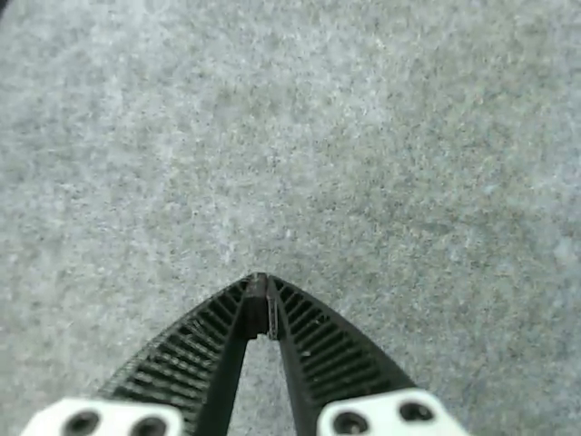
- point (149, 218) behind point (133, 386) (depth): 57 millimeters.
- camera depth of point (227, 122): 142 millimeters.
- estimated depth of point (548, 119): 149 millimeters.
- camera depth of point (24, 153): 138 millimeters.
